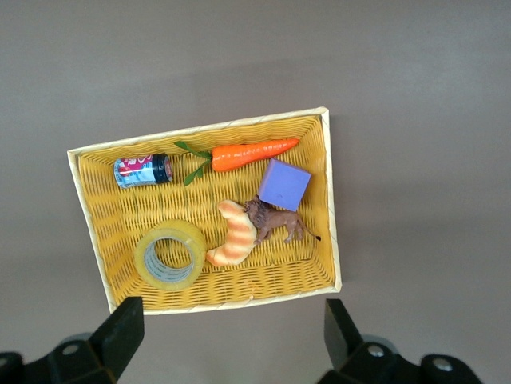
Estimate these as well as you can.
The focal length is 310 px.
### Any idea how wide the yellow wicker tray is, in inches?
15.1 inches wide.

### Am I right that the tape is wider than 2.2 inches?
Yes

